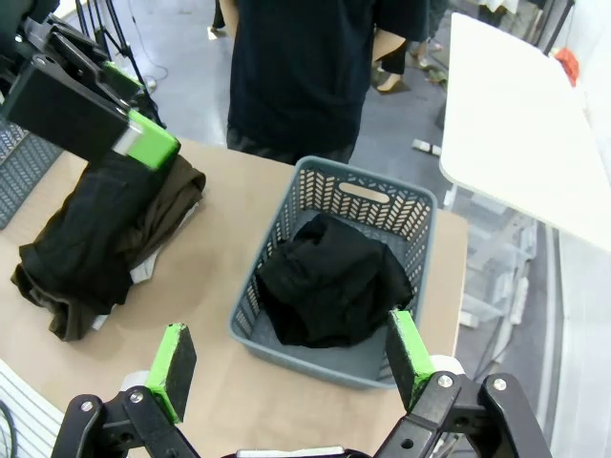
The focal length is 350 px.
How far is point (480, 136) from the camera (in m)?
0.80
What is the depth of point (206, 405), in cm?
45.0
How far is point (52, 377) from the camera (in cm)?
43.9
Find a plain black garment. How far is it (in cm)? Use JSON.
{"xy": [329, 281], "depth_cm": 41.9}
